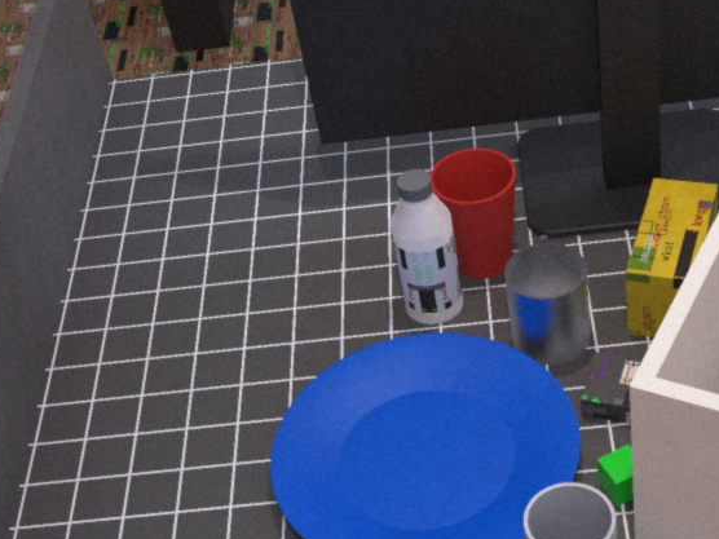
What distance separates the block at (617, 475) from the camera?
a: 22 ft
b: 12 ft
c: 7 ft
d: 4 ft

d

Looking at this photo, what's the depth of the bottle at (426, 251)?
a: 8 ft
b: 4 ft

b

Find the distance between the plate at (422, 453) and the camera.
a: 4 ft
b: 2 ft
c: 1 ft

a

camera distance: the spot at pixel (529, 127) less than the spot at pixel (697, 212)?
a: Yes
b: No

b

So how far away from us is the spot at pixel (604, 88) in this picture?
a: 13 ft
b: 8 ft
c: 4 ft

c

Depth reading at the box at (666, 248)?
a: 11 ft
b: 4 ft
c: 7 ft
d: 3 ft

b

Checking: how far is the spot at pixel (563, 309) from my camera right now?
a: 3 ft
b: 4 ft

b

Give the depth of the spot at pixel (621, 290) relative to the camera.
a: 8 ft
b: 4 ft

b

